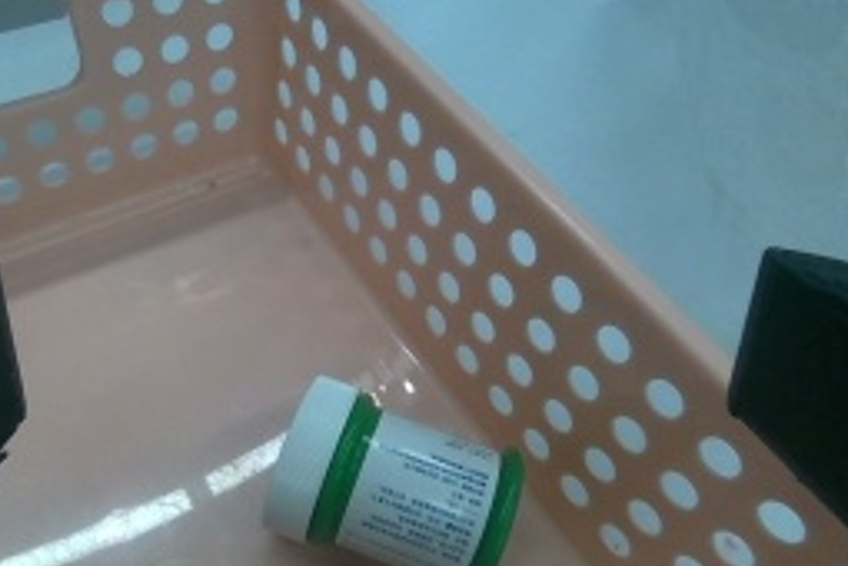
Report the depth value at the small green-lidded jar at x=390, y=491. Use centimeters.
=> Around 16.3 centimeters
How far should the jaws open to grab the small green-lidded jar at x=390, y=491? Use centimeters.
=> Around 3.2 centimeters
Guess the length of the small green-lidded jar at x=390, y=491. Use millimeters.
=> Around 53 millimeters
